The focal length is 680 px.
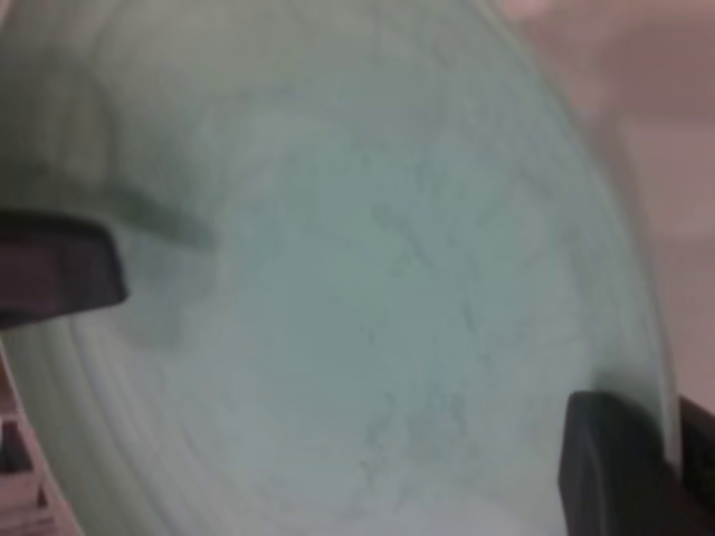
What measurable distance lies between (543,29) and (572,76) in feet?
0.068

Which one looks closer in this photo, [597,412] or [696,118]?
[597,412]

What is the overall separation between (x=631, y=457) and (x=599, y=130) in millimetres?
137

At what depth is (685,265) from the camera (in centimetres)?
19.1

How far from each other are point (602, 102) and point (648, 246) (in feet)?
0.154

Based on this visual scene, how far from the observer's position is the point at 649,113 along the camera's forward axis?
199mm

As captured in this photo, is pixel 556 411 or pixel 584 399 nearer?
pixel 584 399

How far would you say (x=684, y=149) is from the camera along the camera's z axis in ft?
0.628

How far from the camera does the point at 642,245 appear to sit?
201 mm

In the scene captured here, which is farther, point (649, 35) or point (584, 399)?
point (649, 35)

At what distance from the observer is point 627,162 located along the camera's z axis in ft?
0.670

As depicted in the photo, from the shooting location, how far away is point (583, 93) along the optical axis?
216mm

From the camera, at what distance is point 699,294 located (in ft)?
0.618

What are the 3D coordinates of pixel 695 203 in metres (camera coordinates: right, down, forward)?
(0.095, -0.019, 0.189)

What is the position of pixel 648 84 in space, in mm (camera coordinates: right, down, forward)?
(86, -55, 199)

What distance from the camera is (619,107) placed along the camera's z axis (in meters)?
0.206

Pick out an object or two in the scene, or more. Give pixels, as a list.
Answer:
- plate (369,302)

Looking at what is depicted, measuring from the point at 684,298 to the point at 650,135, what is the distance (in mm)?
48
